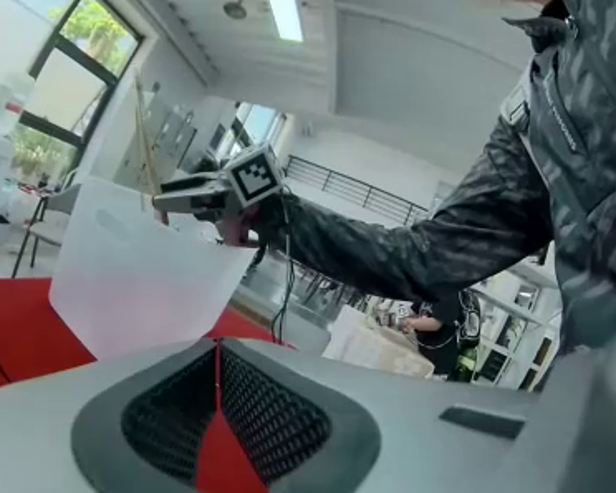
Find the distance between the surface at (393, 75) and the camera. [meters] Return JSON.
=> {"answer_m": 2.31}
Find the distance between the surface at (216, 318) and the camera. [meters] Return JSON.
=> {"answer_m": 0.58}
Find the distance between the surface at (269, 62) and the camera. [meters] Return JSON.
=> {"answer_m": 2.64}
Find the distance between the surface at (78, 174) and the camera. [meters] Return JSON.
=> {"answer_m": 1.99}
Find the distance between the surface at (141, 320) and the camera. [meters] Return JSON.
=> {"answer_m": 0.28}
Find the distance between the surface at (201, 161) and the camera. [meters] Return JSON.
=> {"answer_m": 3.56}
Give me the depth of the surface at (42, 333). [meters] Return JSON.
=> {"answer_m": 0.24}
